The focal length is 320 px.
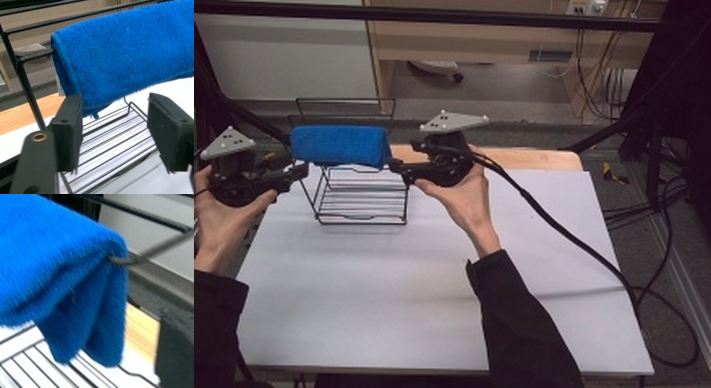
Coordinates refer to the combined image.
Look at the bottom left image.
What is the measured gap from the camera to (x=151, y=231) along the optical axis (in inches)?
65.28

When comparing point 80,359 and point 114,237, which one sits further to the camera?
point 80,359

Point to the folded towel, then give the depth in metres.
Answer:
(34, 265), 0.150 metres

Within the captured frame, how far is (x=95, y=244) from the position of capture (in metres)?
0.152

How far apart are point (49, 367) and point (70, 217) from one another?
0.309m

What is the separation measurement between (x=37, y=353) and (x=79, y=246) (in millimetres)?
334

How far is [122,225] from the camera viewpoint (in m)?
1.762

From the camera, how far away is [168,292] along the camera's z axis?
5.406 feet

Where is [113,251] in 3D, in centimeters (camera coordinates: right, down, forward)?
(0.7, -1.9, 15.9)

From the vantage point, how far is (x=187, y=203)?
1479mm

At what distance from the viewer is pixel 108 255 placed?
159mm

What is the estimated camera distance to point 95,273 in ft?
0.540

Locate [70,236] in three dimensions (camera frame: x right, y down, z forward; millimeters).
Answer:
(-13, -26, 153)

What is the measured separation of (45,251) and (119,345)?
2.80 inches

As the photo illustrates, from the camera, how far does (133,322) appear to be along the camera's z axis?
55.3 cm
